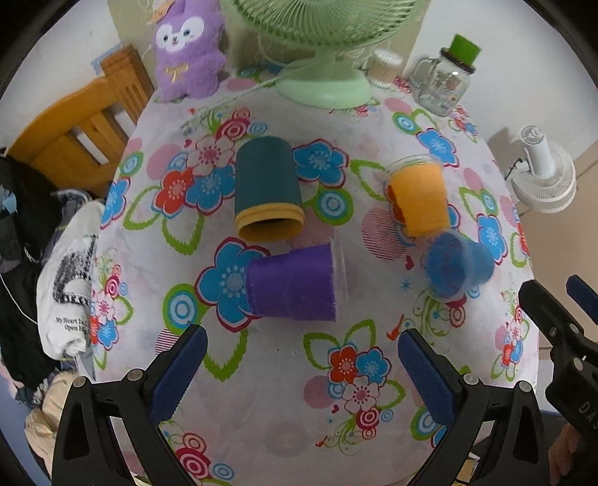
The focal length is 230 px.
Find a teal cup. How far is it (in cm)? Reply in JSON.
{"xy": [266, 189], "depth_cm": 20.0}
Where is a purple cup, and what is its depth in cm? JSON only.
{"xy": [295, 286], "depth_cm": 17.1}
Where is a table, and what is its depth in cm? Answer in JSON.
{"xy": [284, 423], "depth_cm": 19.6}
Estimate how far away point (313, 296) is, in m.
0.17
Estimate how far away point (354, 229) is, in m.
0.25
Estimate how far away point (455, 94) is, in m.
0.27
